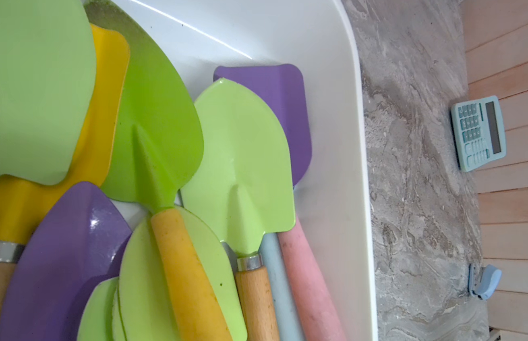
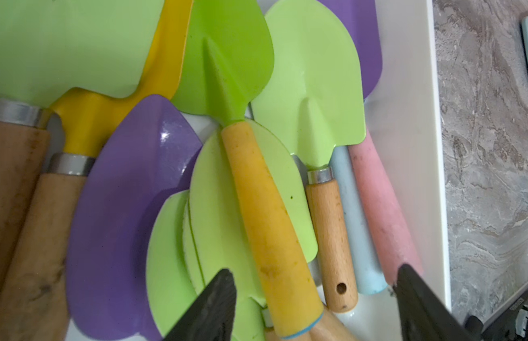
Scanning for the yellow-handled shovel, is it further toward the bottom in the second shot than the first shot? No.
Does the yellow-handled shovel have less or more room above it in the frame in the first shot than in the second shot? More.
